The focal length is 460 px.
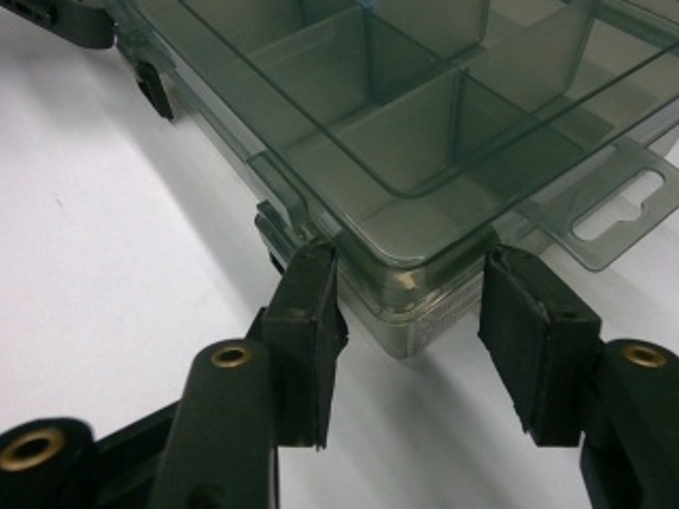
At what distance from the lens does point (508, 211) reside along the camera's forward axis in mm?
87

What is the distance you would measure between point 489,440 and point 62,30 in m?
0.214

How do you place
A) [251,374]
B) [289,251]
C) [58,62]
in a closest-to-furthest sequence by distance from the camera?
[251,374]
[289,251]
[58,62]

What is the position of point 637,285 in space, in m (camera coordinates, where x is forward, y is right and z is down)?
(0.134, 0.091, 0.009)

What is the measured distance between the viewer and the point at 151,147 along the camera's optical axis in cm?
19.5

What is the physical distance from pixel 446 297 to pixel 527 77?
0.340 feet

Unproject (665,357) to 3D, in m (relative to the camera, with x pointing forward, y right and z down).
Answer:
(0.062, 0.046, 0.015)

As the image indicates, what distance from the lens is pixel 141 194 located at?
0.593ft

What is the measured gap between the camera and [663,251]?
0.457 ft

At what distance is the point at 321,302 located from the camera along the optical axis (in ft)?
0.242

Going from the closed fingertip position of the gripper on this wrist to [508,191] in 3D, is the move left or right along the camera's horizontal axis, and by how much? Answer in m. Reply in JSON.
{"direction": "right", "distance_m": 0.017}

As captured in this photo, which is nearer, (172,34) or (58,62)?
(172,34)

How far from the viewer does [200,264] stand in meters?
0.159

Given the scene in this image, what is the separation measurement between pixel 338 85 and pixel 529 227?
0.349ft

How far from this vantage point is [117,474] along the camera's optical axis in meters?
0.064

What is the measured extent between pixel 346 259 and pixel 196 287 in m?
0.077

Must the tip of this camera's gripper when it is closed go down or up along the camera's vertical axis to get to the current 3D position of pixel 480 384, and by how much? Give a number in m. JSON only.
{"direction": "down", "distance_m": 0.030}

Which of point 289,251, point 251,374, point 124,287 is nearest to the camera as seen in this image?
point 251,374

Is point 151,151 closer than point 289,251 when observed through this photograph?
No

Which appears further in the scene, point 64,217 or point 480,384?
point 64,217

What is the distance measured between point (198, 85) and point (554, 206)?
104mm

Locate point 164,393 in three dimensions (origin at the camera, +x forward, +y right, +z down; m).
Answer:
(0.135, -0.050, 0.040)

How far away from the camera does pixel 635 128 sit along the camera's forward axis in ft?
0.366

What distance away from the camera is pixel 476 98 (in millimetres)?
119

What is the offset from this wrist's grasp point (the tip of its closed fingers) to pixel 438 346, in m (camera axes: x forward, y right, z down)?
(0.020, 0.012, 0.020)

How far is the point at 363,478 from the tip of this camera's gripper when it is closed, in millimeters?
51

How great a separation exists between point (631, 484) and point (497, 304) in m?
0.035
